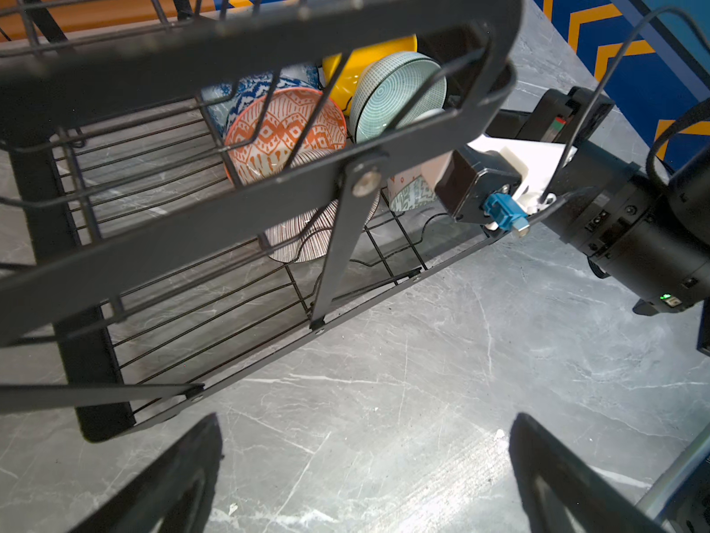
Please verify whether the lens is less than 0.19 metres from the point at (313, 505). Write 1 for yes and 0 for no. 0
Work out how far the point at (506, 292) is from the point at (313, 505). My estimate is 28.2 centimetres.
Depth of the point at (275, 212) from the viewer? Roughly 7.0 centimetres.
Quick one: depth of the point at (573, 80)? Maybe 48.2 centimetres.
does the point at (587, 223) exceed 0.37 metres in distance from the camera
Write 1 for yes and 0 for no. 0
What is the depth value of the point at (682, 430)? Somewhere near 32.7 centimetres.
